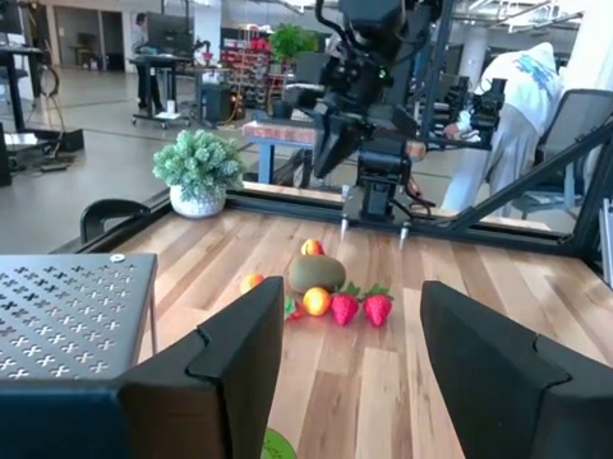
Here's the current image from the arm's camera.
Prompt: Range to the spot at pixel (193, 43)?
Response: 495.0 centimeters

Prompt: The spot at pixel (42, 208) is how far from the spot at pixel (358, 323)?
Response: 325.9 centimeters

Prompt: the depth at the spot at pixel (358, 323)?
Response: 48.2 centimeters

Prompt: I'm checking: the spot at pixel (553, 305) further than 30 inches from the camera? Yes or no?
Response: No

